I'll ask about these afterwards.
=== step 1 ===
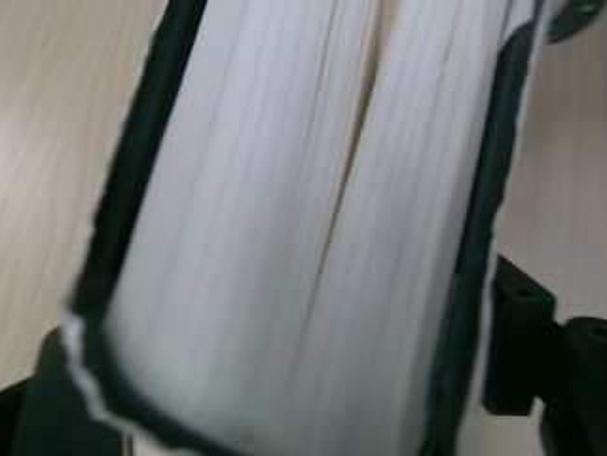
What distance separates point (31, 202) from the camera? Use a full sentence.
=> The estimated depth of point (31, 202) from the camera is 27.7 centimetres.
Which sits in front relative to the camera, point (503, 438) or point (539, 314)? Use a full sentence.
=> In the depth comparison of point (503, 438) and point (539, 314), the closer one is point (539, 314).
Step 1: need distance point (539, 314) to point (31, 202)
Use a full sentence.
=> Measured point to point, point (539, 314) and point (31, 202) are 31.1 centimetres apart.
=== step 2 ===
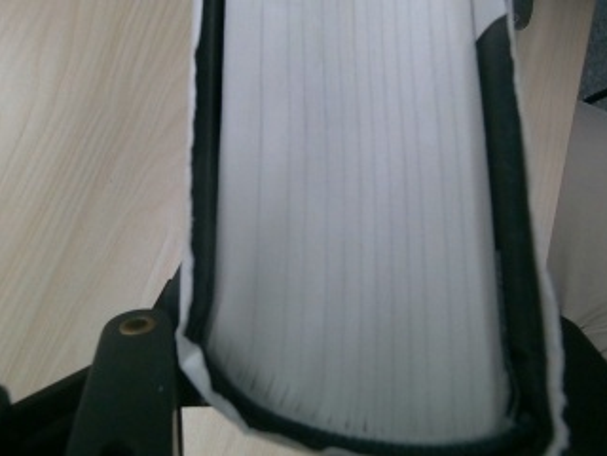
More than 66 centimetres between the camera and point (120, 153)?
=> no
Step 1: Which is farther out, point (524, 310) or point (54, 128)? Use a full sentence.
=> Comparing point (54, 128) and point (524, 310), the more distant object is point (54, 128).
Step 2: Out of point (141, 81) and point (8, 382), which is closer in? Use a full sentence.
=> Comparing point (141, 81) with point (8, 382), the nearer to the camera is point (8, 382).
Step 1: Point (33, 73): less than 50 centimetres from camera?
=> yes
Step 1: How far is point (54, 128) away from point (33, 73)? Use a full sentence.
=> Measured in 3D, the distance from point (54, 128) to point (33, 73) is 5.9 centimetres.
